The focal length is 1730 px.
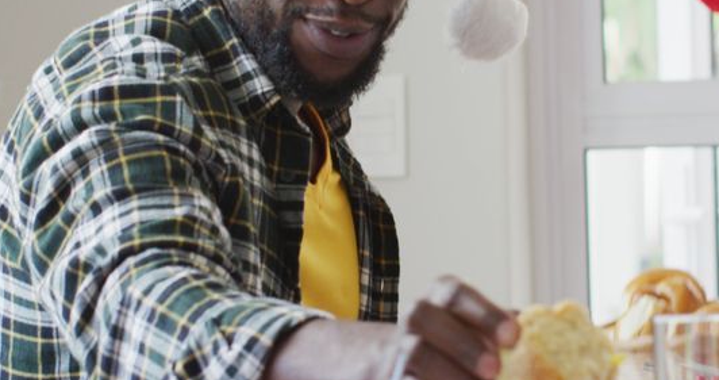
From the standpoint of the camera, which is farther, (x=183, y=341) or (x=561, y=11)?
(x=561, y=11)

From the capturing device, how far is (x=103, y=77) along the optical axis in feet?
4.69

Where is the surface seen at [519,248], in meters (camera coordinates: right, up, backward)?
(0.28, -0.10, -3.06)

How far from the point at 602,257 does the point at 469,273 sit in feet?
1.39

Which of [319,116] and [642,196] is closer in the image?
[319,116]

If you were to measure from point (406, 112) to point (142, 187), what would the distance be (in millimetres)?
1665

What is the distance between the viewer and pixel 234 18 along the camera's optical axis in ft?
5.89

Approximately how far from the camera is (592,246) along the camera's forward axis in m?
3.22

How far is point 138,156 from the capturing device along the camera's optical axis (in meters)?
1.31

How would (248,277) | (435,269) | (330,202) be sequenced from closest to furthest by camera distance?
(248,277) → (330,202) → (435,269)

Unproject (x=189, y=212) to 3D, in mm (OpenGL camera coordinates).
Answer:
(-122, -17, -1248)

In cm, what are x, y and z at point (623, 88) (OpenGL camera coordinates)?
(49, 19, -320)

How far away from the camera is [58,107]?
141cm

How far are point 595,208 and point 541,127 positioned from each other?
0.18 m

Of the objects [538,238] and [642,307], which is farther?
[538,238]

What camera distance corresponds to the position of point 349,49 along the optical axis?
1.78 m

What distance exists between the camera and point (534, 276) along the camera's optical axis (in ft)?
10.4

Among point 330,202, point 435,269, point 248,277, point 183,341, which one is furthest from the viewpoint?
point 435,269

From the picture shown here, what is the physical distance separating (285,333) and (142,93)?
0.38 meters

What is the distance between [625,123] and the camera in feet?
10.5

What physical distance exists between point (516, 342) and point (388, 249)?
98cm

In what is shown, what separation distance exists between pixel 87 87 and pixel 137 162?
0.13m

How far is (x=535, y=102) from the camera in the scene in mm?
3175
